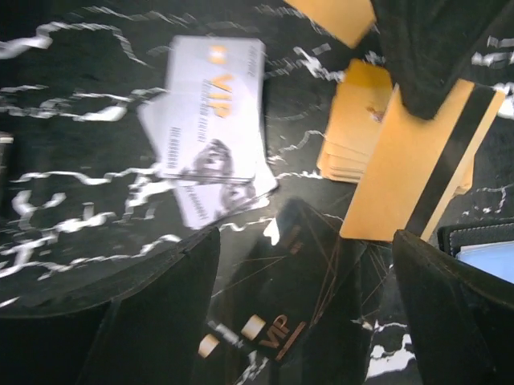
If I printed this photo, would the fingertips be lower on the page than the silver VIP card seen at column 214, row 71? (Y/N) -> Y.
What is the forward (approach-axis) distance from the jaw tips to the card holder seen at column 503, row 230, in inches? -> About 1.6 inches along the axis.
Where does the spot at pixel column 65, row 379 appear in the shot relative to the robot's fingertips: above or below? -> The spot at pixel column 65, row 379 appears below the robot's fingertips in the shot.
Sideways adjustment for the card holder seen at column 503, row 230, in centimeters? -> 12.4 centimeters right, more or less.
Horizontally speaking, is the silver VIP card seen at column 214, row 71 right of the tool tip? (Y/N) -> N
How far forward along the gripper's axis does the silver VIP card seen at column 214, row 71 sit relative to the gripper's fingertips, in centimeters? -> Looks like 11.0 centimeters.
